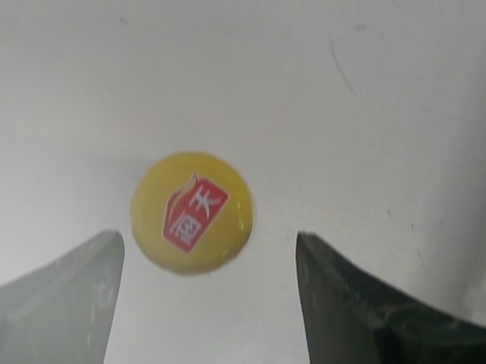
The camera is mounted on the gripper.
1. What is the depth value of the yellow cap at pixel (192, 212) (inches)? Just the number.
4.9
